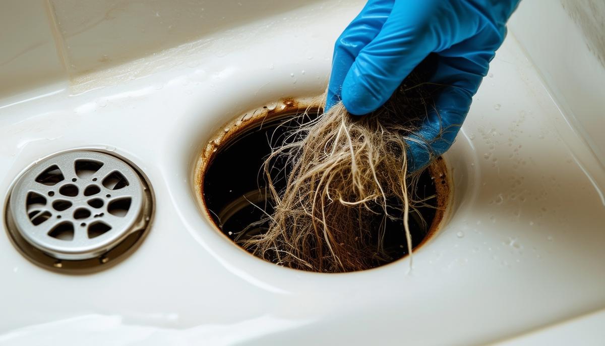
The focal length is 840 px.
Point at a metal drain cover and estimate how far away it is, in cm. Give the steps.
Pixel: (78, 205)
Endpoints: (6, 217), (152, 194)
Size in pixels = √((152 − 6)² + (217 − 194)²) = 148 px
Real size ≈ 6.8 cm
Distance = focal length × real size ÷ size in pixels = 840 × 6.8 ÷ 148 = 38.6 cm
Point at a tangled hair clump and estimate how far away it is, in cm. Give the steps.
Pixel: (341, 188)
Endpoints: (283, 264), (417, 88)
Size in pixels = √((417 − 283)² + (264 − 88)²) = 221 px
Real size ≈ 11.1 cm
Distance = focal length × real size ÷ size in pixels = 840 × 11.1 ÷ 221 = 42.2 cm
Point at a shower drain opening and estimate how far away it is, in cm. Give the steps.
Pixel: (247, 179)
Endpoints: (198, 161), (443, 214)
Size in pixels = √((443 − 198)² + (214 − 161)²) = 251 px
Real size ≈ 13.6 cm
Distance = focal length × real size ÷ size in pixels = 840 × 13.6 ÷ 251 = 45.5 cm
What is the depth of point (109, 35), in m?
0.437
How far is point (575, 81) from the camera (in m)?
0.425
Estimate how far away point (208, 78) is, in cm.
44.5
